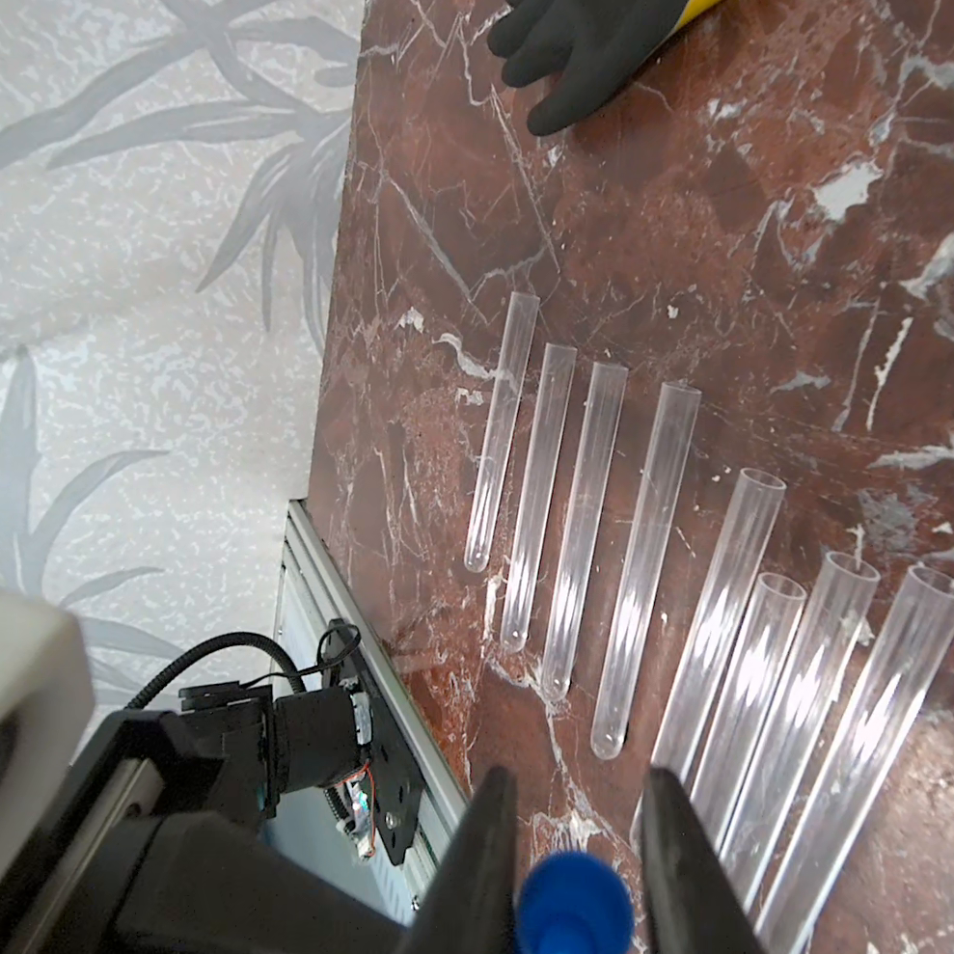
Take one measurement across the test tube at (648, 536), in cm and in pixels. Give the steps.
Actual span ~ 15.6 cm
Endpoints: (599, 757), (683, 384)
Span in the image = sqrt((683 - 599)**2 + (757 - 384)**2) = 382 px
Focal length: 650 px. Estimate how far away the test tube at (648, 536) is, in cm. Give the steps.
Depth = focal length * actual span / span in the image = 650 * 15.6 / 382 = 26.5 cm
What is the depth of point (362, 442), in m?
0.555
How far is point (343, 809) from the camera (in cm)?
51.5
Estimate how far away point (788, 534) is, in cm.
21.4
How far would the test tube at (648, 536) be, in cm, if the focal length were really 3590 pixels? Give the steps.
Depth = focal length * actual span / span in the image = 3590 * 15.6 / 382 = 146.6 cm
